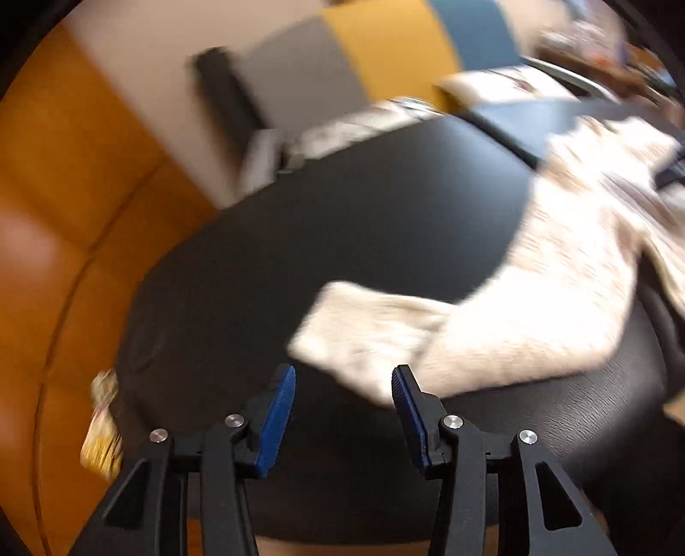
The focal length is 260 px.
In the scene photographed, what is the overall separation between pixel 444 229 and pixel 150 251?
3.057 ft

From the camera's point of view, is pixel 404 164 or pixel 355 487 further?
pixel 404 164

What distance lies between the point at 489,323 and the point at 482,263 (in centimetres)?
7.1

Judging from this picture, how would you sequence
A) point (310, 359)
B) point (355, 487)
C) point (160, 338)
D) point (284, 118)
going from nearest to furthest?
point (355, 487), point (310, 359), point (160, 338), point (284, 118)

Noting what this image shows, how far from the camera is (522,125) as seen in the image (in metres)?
0.310

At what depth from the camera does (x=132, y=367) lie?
1.256 ft

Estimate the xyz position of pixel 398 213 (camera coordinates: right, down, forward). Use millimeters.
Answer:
(69, -106, 301)

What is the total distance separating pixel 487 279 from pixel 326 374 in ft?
0.557

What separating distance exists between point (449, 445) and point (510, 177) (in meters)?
0.335

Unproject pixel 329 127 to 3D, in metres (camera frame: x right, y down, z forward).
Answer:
(-0.042, -0.599, 0.767)

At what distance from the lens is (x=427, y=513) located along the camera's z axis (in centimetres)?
13.7

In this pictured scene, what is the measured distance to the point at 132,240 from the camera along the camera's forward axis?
0.671 metres

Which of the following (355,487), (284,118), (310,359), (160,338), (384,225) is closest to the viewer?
(355,487)

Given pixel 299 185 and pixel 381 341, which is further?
pixel 299 185

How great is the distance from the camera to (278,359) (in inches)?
10.23

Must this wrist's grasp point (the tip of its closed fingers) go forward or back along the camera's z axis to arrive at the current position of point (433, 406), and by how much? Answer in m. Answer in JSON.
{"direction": "back", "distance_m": 0.042}

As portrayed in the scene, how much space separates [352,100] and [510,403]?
0.935 meters

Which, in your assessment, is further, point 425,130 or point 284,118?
point 284,118

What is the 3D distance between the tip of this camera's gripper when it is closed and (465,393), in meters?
0.104

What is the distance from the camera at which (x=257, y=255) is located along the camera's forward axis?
374 mm

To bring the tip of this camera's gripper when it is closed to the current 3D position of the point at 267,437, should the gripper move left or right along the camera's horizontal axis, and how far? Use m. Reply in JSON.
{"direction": "left", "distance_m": 0.024}

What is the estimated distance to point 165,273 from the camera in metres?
0.510

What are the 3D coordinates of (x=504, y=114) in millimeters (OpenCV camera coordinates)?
(319, -364, 342)

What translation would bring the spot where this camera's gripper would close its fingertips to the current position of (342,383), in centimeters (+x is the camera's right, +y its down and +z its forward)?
(0.1, 3.6, 9.1)

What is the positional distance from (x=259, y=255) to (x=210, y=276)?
0.349ft

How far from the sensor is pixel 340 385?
22.1 cm

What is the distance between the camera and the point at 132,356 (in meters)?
0.403
